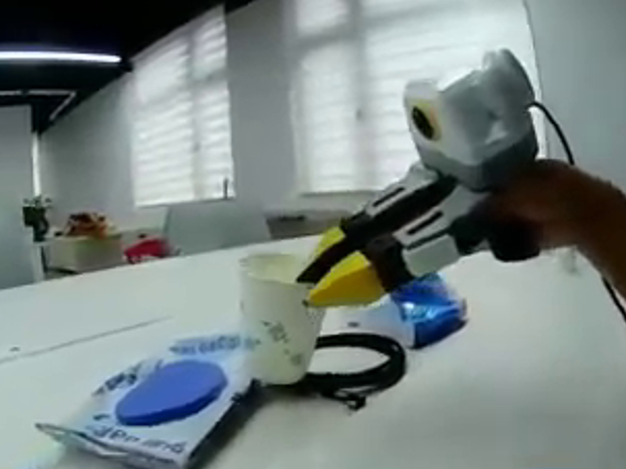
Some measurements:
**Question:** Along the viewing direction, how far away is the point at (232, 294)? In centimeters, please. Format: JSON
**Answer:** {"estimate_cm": 70.2}

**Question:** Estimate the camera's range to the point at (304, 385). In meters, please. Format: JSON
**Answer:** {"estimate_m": 0.333}

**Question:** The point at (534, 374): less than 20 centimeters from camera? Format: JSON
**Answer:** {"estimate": false}

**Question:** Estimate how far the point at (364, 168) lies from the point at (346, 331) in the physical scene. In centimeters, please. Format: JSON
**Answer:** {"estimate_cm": 239.9}

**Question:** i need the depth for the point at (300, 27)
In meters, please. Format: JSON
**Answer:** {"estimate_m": 2.960}

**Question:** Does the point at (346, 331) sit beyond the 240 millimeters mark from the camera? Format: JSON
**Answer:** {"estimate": true}

